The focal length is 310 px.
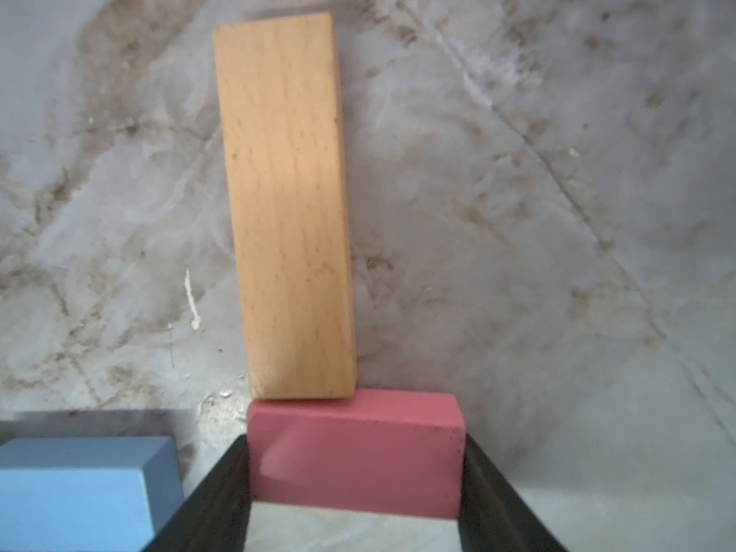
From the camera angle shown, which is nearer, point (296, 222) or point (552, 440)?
point (296, 222)

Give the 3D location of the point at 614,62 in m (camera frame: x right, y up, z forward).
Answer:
(0.064, 0.052, 0.084)

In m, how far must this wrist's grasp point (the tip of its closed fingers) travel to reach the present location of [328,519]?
0.03

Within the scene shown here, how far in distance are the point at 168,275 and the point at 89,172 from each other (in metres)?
0.04

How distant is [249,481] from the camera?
3.45 inches

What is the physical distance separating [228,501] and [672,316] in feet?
0.42

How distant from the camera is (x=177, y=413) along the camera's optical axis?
10.2cm

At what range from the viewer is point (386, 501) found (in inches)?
3.38

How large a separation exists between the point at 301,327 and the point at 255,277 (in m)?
0.02

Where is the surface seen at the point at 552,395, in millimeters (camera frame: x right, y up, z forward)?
(56, -34, 97)

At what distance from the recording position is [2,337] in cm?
10.0

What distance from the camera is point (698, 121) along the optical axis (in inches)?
3.37

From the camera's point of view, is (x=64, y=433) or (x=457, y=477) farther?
(x=64, y=433)

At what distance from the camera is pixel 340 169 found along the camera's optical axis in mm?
76

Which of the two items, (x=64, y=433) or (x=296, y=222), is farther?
(x=64, y=433)

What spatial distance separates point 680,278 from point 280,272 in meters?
0.11

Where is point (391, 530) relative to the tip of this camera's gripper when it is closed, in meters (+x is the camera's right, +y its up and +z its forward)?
(0.012, -0.030, 0.010)

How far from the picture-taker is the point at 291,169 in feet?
0.25

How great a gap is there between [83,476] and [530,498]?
0.14 metres

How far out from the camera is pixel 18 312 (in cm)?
9.9

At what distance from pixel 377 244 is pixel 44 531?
0.13 meters

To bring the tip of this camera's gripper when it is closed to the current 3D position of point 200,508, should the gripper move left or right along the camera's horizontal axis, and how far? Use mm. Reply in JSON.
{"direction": "left", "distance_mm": 32}

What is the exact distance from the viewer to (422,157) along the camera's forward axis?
0.290 feet

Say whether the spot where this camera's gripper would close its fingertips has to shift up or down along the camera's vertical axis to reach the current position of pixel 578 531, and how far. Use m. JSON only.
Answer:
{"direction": "down", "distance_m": 0.026}

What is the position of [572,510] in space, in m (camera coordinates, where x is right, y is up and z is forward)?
(0.065, -0.070, 0.102)
